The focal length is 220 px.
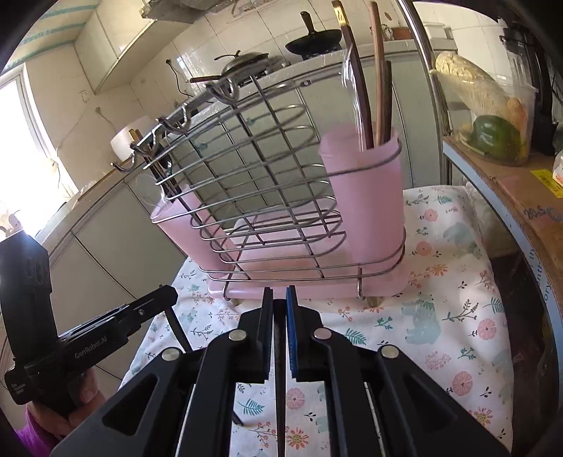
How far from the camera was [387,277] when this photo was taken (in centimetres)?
19.1

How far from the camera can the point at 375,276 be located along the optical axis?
196 millimetres

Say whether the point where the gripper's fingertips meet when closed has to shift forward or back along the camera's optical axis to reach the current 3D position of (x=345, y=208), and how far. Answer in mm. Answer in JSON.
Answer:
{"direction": "forward", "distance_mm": 28}

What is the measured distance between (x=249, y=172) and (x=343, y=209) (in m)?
0.981

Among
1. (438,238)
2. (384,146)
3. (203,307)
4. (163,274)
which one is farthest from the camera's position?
(163,274)

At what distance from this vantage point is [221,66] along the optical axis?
1.119 metres

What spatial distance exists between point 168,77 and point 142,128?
0.619 m

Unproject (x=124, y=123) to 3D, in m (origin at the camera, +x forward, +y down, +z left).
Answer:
(1.226, -0.933, 1.252)

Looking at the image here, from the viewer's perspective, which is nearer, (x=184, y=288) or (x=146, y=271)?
(x=184, y=288)

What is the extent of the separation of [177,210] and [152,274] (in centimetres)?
83.1

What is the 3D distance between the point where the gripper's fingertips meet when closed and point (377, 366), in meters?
0.077

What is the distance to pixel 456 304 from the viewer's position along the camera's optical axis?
0.161m

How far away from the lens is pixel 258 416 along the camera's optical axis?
0.165 m

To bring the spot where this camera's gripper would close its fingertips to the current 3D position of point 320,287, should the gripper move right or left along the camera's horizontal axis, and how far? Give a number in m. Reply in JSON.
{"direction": "right", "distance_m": 0.042}

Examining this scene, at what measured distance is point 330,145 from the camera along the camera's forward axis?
0.462 feet

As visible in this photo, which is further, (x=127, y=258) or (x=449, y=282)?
(x=127, y=258)

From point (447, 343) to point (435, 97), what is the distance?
0.478 m

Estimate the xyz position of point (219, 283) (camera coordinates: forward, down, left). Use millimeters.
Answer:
(293, 63, 85)

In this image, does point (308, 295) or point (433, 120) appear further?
point (433, 120)

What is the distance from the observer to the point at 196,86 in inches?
48.83

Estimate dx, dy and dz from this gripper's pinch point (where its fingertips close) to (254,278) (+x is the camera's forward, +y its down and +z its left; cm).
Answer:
(13.8, 1.3, 3.2)

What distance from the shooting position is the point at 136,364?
0.268 m

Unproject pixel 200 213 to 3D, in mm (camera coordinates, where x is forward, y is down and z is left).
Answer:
(248, -31, 95)

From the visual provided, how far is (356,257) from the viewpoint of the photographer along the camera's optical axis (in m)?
0.193

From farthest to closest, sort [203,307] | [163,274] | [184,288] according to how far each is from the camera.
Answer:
[163,274], [184,288], [203,307]

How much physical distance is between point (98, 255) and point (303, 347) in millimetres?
921

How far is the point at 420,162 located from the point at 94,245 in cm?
145.7
